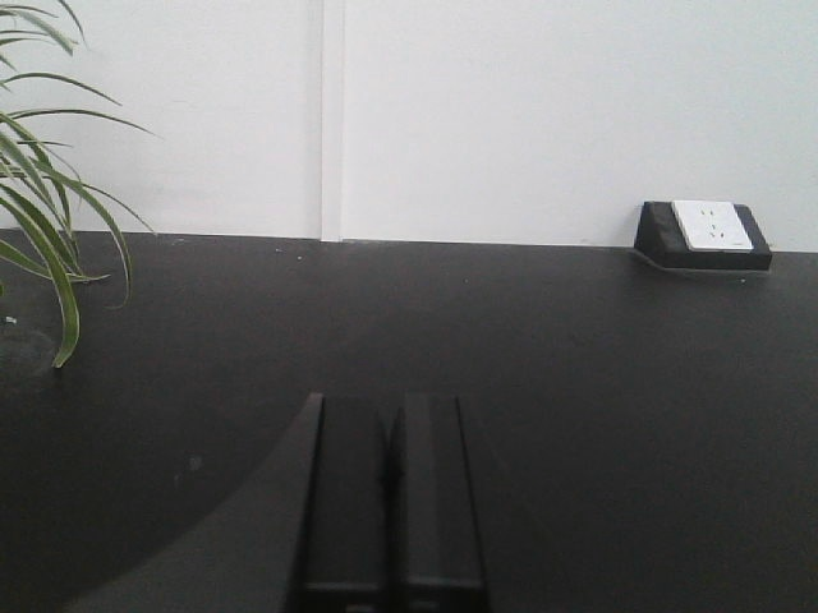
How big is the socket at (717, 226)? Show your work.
Real size ≈ 8.8 cm
Endpoints: (679, 226), (743, 226)
Size in the image = 743 - 679 = 64 px
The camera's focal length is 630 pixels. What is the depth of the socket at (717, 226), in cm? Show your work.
Depth = focal length × real size / size in the image = 630 × 8.8 / 64 = 86.6 cm
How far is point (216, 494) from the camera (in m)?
0.37
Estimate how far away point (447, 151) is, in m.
0.83
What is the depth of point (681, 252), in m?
0.81
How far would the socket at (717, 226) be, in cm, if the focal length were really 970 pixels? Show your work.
Depth = focal length × real size / size in the image = 970 × 8.8 / 64 = 133.4 cm
